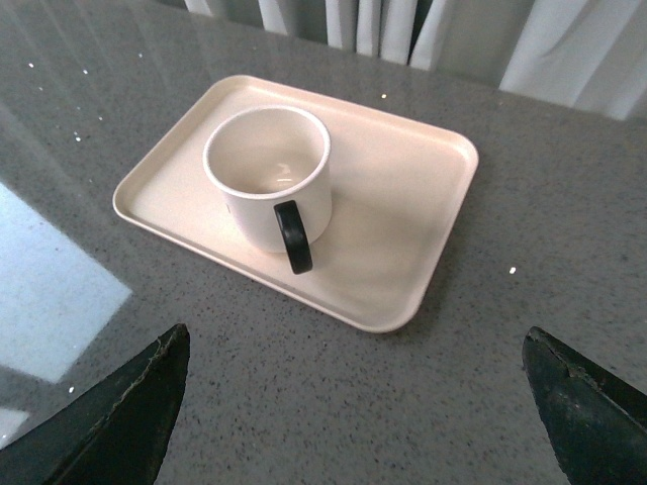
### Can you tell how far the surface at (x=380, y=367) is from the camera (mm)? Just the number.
293

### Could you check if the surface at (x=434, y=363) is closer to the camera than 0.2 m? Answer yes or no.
No.

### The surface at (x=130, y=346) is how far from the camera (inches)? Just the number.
12.4

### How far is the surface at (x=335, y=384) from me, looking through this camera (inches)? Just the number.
11.4

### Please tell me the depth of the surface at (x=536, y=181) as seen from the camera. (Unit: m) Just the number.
0.375

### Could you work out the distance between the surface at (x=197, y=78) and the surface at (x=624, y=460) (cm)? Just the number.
54.0

